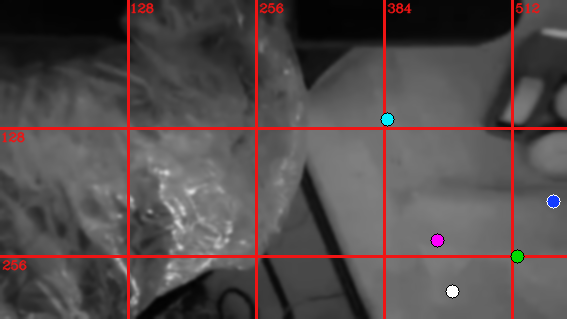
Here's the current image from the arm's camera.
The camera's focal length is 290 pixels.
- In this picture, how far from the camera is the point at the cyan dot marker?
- 45 cm
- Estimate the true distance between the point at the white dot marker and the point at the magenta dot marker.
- 9 cm
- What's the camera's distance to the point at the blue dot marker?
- 36 cm
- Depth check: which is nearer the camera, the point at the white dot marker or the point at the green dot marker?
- the point at the green dot marker
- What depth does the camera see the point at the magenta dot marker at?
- 45 cm
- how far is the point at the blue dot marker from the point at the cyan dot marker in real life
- 23 cm
